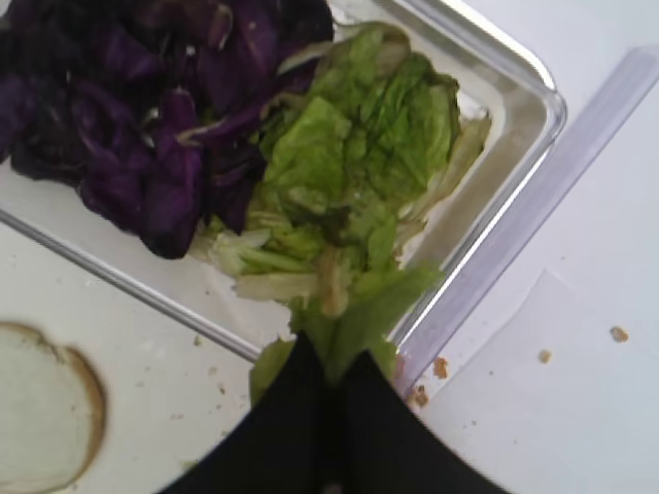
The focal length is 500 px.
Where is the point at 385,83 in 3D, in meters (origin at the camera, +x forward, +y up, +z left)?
(0.183, 0.054, -0.019)

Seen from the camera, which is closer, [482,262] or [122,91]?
[122,91]

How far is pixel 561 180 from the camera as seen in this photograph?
0.218 metres

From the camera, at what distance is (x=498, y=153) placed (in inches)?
8.31

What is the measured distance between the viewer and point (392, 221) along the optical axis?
7.87 inches

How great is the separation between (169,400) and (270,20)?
178mm

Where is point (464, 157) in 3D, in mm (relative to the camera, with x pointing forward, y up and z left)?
(201, 29, -53)

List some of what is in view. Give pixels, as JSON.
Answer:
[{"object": "lettuce leaf", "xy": [360, 314]}]

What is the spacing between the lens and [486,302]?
23.1 centimetres

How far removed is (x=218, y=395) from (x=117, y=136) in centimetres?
12.8

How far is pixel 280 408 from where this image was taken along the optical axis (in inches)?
3.27

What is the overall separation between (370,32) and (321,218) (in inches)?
2.77

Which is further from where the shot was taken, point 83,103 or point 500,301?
point 500,301

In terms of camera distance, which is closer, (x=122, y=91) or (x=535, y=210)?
(x=122, y=91)

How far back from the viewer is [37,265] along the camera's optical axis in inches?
8.95

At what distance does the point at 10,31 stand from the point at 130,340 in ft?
0.445

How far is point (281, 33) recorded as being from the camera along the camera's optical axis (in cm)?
18.5

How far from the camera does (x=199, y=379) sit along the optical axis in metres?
0.240
